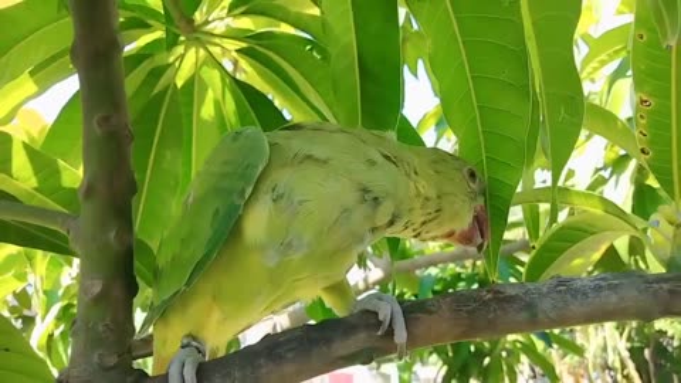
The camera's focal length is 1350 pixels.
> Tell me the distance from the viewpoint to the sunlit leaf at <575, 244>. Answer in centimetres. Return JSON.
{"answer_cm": 79.9}
